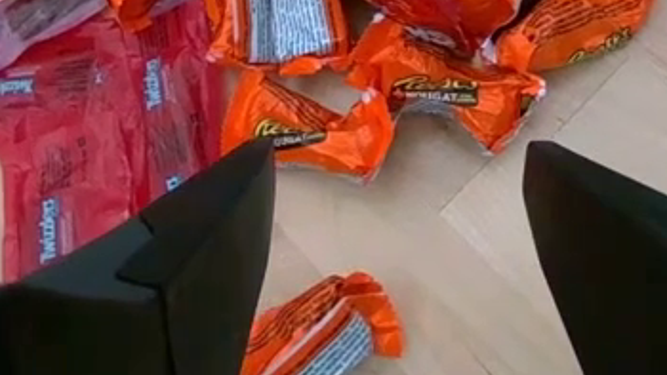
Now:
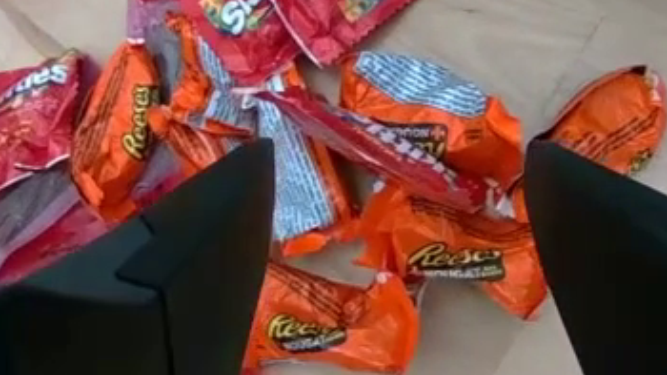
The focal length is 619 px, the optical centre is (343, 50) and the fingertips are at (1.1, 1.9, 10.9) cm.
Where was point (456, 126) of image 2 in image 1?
out of view
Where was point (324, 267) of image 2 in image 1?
[315, 93]
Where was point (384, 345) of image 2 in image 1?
[357, 149]
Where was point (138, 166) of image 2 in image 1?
out of view
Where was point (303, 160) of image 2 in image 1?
out of view
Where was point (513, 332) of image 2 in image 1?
[476, 167]
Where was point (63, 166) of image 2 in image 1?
out of view
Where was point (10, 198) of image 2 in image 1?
[37, 1]
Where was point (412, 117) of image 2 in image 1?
out of view
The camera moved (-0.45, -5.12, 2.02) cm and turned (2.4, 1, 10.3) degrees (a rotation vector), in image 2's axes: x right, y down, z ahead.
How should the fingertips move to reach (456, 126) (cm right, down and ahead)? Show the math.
Same point in image 1: out of view, so can't triangulate
Estimated depth ≈ 21.9 cm
Right of the camera = (x − centre x) × depth ÷ focal length = (456 − 343) × 21.9 ÷ 619 = 4.0 cm
Down from the camera = (y − centre y) × depth ÷ focal length = (126 − 50) × 21.9 ÷ 619 = 2.7 cm
From the fingertips = (right, down, depth) − fingertips = (4.0, 2.7, 21.9) − (1.1, 1.9, 10.9) = (2.9, 0.8, 11.0) cm
Between the fingers? no
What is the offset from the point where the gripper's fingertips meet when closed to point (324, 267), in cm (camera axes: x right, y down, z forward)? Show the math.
Same point in image 1: (315, 93)
Lens distortion: small
Without the rotation = (315, 93) rotated by (-2.4, -1, -10.3) degrees = (315, 124)
Disparity in y = 124 − 267 = -143 px
Pixels from centre = 124 − 50 = 74 px
Depth = (focal length × move down − pixels from centre × move ahead) ÷ disparity = (619 × (-5.12) − 74 × 2.02) ÷ (-143) = (-3169.28 − 149.48) ÷ (-143) = -3318.76 ÷ (-143) = 23.2 cm
Right of the camera = (x − centre x) × depth ÷ focal length = (324 − 343) × 23.2 ÷ 619 = -0.7 cm
Down from the camera = (y − centre y) × depth ÷ focal length = (267 − 50) × 23.2 ÷ 619 = 8.1 cm
From the fingertips = (right, down, depth) − fingertips = (-0.7, 8.1, 23.2) − (1.1, 1.9, 10.9) = (-1.8, 6.2, 12.3) cm
Between the fingers? no
